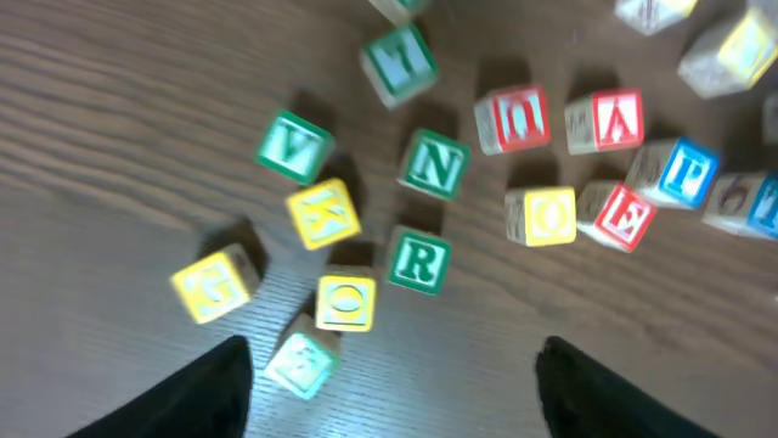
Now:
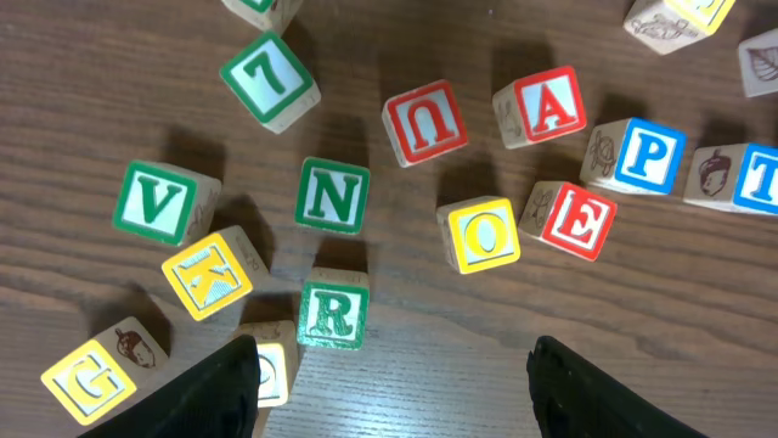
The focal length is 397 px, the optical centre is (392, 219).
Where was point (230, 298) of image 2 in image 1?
[338, 236]
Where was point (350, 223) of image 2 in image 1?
[447, 189]
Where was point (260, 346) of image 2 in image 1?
[355, 279]
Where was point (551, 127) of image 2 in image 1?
[615, 140]
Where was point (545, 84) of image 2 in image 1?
[617, 103]
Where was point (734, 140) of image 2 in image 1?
[752, 174]
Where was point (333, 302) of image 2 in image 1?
[422, 251]
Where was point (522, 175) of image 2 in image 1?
[578, 176]
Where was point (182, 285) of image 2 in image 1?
[302, 218]
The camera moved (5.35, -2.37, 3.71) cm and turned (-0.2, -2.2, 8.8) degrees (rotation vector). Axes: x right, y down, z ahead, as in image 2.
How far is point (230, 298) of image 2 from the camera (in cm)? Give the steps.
Same point in image 1: (338, 236)
Lens distortion: small
Corrected for the turn = (338, 236) rotated by (0.2, 2.2, -8.8) degrees = (357, 241)
Disparity in x = 357 - 230 = 127 px
Pixels from centre = 357 - 392 = -35 px
Depth = (focal length * move right - pixels from centre * move ahead) / disparity = (397 * 5.35 - (-35) * 3.71) / 127 = (2123.95 - (-129.85)) / 127 = 2253.8 / 127 = 17.7 cm
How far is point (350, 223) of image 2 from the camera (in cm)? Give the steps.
Same point in image 1: (447, 189)
Lens distortion: small
Corrected for the turn = (447, 189) rotated by (0.2, 2.2, -8.8) degrees = (457, 178)
Disparity in x = 457 - 350 = 107 px
Pixels from centre = 457 - 392 = 65 px
Depth = (focal length * move right - pixels from centre * move ahead) / disparity = (397 * 5.35 - 65 * 3.71) / 107 = (2123.95 - 241.15) / 107 = 1882.8 / 107 = 17.6 cm
